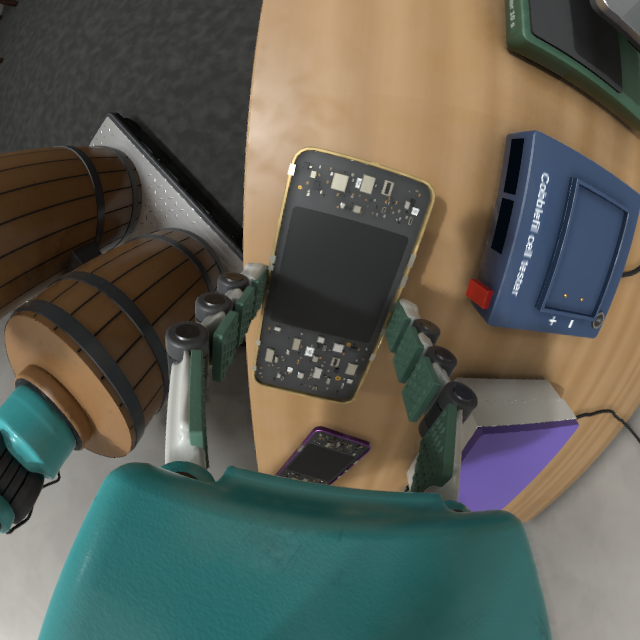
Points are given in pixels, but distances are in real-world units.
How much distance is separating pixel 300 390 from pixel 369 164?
0.479 feet

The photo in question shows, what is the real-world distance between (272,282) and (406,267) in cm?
7.2

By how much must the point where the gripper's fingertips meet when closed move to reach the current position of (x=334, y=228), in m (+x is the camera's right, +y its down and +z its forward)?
(0.003, -0.042, -0.010)

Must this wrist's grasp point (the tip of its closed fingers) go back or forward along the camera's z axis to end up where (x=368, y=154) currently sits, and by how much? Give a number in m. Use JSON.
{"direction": "forward", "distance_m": 0.021}

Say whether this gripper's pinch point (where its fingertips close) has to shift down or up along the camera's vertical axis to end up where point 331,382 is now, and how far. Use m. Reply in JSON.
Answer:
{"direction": "down", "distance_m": 0.045}

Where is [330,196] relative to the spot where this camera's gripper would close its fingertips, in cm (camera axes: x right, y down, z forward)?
(0.0, -5.6, -1.7)

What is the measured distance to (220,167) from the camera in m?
0.86

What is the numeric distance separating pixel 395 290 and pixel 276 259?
0.07m

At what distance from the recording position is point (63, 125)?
0.71 metres

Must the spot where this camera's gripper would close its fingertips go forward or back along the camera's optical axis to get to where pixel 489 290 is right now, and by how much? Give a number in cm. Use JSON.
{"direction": "forward", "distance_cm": 2.7}

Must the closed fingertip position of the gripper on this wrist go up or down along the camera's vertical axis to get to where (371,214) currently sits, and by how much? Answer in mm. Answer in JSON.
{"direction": "up", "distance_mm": 48}

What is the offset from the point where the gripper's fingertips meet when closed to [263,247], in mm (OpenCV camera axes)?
(-46, -49, 56)

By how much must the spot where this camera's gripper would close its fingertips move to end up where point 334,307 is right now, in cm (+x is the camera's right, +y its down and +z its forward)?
(0.3, -0.3, 1.2)

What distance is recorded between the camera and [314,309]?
16.3 cm

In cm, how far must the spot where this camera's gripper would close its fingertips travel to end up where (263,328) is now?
4.5

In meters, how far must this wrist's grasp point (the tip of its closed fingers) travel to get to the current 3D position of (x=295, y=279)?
0.03

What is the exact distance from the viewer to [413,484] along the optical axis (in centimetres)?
8.0

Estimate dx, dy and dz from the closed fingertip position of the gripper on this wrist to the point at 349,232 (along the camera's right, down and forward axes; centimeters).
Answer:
(1.0, -4.0, -0.9)

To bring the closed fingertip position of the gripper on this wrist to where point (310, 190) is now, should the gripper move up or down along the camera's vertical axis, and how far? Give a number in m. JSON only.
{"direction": "up", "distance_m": 0.059}

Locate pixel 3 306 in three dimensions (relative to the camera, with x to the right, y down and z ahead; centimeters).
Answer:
(-65.1, -2.8, 34.2)
